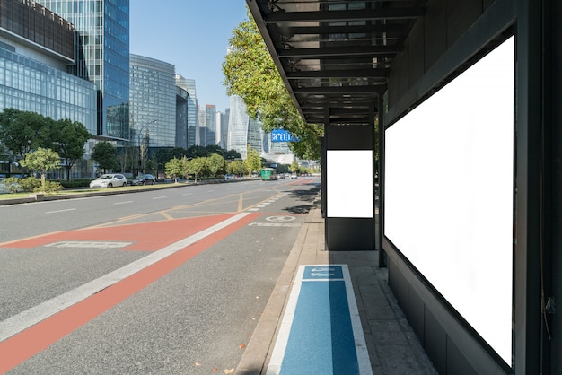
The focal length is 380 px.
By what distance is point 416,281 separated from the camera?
334cm

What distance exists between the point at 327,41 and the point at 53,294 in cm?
555

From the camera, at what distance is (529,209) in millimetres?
1548

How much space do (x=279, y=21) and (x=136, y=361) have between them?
384 cm

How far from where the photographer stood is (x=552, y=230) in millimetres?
1552

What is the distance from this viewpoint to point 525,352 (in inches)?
62.2

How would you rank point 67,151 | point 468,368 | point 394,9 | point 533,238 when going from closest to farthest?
point 533,238 < point 468,368 < point 394,9 < point 67,151

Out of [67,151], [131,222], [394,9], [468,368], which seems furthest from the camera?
[67,151]

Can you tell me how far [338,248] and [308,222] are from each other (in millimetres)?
4487

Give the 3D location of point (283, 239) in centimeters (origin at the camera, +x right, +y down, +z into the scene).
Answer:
(6, 151, 1080)

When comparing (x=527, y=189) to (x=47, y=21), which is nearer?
(x=527, y=189)

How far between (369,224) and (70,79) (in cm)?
7991

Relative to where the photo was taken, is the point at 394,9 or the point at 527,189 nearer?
the point at 527,189

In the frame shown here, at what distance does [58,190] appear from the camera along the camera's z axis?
31.2m

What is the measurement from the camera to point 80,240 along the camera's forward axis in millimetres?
10273

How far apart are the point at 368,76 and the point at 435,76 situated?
11.2 feet

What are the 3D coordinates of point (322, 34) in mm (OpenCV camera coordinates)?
(554, -2030, 4988)

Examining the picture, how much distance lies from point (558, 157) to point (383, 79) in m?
5.62

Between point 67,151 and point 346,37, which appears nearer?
point 346,37

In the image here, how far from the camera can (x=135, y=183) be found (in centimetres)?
5353

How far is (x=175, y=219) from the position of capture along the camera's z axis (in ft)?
49.8

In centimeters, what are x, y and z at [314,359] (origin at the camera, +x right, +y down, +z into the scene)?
(33, 168, 366)

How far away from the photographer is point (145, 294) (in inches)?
230
